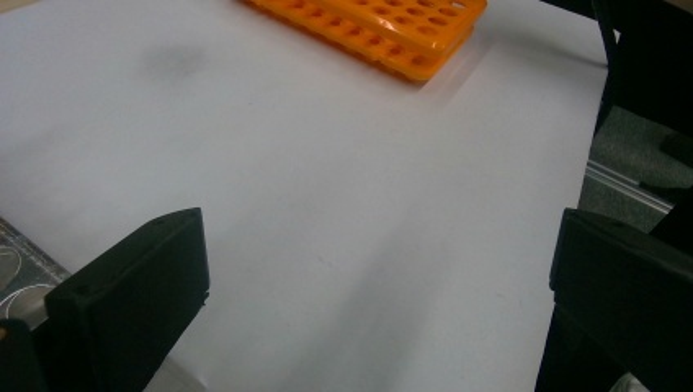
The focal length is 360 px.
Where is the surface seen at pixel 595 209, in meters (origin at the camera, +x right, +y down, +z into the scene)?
(0.789, 0.043, 1.115)

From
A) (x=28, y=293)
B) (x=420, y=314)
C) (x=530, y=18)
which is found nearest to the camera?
(x=28, y=293)

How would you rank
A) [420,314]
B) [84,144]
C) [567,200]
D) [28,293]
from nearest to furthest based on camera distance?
[28,293] → [420,314] → [84,144] → [567,200]

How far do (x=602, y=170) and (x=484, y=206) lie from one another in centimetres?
124.2

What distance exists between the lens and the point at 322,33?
0.335 metres

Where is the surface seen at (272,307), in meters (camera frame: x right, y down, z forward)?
(-0.041, 0.061, 0.193)

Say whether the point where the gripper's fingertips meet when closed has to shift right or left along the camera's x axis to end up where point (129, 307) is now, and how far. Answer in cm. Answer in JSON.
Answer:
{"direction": "left", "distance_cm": 4.8}

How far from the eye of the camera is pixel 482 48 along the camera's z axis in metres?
0.379

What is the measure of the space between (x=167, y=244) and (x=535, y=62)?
41.2 centimetres

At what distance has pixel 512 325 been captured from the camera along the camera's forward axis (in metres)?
0.204

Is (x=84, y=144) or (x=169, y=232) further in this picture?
(x=84, y=144)

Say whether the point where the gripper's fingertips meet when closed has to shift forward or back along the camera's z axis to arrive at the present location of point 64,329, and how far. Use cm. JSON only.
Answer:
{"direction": "back", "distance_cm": 6.0}

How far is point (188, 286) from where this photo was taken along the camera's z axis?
8.0 centimetres

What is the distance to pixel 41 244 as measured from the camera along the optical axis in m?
0.197

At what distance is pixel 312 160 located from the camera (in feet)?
0.845

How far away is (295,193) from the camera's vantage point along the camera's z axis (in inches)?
9.41

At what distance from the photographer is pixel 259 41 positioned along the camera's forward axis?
1.105ft

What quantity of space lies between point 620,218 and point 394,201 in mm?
1195

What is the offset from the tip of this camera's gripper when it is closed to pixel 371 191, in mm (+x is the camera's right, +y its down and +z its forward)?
(8, -11, 135)

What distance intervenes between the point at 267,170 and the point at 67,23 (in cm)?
25.0

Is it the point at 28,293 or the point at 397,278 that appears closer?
the point at 28,293

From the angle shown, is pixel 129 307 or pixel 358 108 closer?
pixel 129 307

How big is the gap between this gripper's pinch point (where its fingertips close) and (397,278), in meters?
0.109

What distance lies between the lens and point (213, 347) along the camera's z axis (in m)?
0.177

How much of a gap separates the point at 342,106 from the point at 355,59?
7.1cm

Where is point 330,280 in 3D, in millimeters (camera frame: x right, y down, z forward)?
(-9, 49, 206)

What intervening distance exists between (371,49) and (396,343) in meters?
0.247
